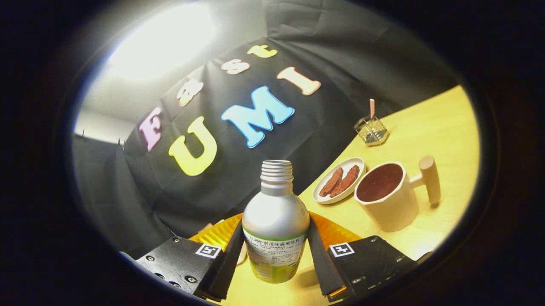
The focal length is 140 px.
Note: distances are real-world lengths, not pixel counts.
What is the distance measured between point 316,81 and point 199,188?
994mm

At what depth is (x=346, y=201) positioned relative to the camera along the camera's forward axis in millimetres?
316

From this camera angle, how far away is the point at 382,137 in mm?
378

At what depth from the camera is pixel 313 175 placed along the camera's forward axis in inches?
25.63

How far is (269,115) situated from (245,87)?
0.279 m

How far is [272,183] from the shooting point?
10.7 cm

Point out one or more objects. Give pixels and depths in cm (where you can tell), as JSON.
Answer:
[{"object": "bottle", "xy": [275, 225], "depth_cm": 9.4}, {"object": "small wire basket", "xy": [371, 131]}, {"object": "orange ribbed coaster", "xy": [336, 231], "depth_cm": 9.2}, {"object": "small oval white dish", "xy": [339, 186], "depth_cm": 38.7}, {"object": "wooden table", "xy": [426, 127]}, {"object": "cream cup", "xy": [389, 199], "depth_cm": 10.9}]

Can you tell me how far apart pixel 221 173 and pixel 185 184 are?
23.1 centimetres

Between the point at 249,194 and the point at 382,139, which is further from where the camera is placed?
the point at 249,194

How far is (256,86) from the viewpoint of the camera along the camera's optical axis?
728 millimetres

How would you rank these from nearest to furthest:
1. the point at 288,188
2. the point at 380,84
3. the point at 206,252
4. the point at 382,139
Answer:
the point at 206,252, the point at 288,188, the point at 382,139, the point at 380,84

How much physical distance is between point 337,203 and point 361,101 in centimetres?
78.2

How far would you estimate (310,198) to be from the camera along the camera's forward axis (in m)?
0.498

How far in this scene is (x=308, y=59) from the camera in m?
0.751

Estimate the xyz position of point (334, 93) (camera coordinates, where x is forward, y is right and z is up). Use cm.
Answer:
(72.9, 36.3, 46.7)

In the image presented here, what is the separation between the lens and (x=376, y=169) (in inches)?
6.76

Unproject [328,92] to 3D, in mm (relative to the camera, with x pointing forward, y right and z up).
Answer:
(728, 319, 471)

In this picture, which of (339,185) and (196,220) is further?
(196,220)
